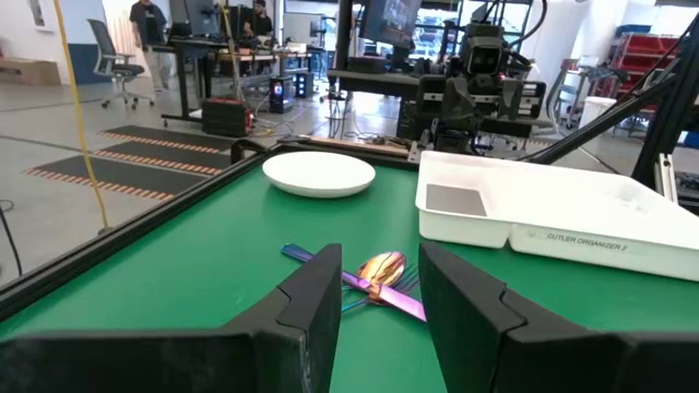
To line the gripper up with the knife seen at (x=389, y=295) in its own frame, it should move 2.6cm to the right and 15.4cm down.
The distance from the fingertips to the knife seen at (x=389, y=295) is 25.7cm.
